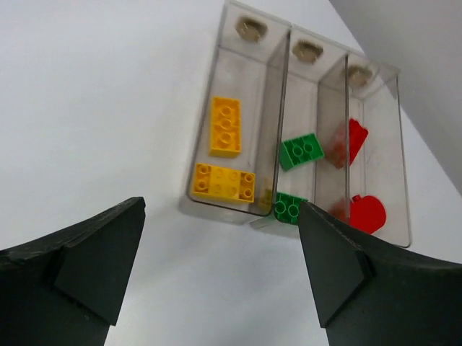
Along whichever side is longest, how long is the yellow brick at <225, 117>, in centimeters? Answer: 6.6cm
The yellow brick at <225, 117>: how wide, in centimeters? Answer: 3.2cm
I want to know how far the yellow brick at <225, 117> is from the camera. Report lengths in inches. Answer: 12.0in
